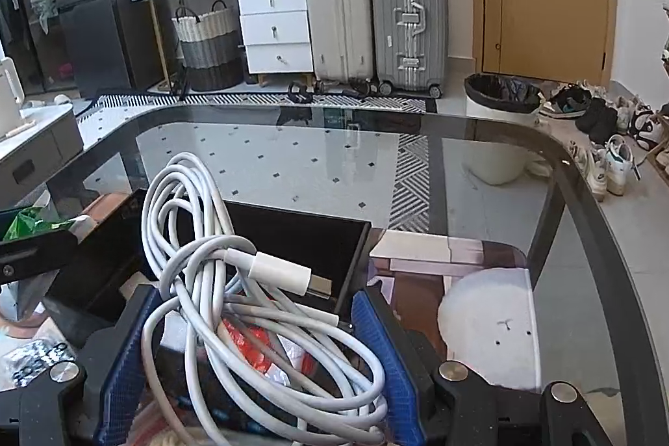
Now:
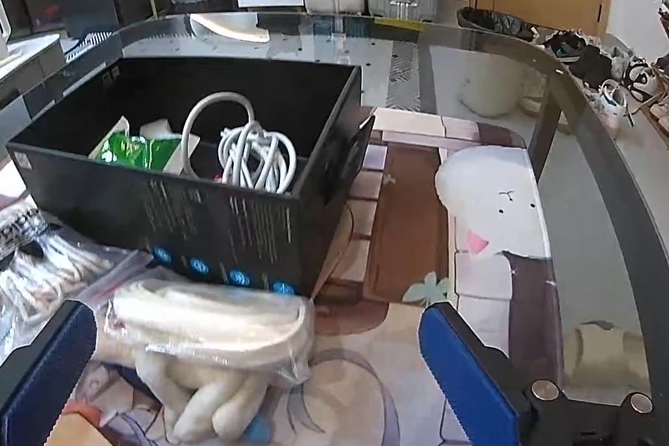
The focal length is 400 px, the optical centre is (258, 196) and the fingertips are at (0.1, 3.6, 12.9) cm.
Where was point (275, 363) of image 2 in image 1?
out of view
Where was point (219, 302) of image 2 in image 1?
out of view
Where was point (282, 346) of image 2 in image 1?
out of view
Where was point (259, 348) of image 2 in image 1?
out of view
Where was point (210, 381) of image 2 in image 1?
out of view
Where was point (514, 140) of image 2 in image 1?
[516, 257]
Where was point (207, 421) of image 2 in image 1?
out of view
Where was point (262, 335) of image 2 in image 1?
out of view
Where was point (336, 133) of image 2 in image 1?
[350, 292]
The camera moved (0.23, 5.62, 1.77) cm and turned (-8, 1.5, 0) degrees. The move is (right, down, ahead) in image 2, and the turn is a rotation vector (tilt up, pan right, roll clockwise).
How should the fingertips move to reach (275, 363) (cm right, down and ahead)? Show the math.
In image 1: out of view, so can't triangulate
Depth by eye ≈ 12.2 cm
Right of the camera ≈ 0.6 cm
Down from the camera ≈ 5.4 cm
From the fingertips = (right, down, depth) − fingertips = (0.6, 5.4, 12.2) − (0.1, 3.6, 12.9) = (0.5, 1.8, -0.7) cm
Is that point where the fingertips would close? maybe
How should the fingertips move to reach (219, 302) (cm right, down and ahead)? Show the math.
In image 1: out of view, so can't triangulate
Depth by eye ≈ 14.6 cm
Right of the camera ≈ -1.5 cm
Down from the camera ≈ 4.0 cm
From the fingertips = (right, down, depth) − fingertips = (-1.5, 4.0, 14.6) − (0.1, 3.6, 12.9) = (-1.6, 0.4, 1.7) cm
Is that point where the fingertips would close? no
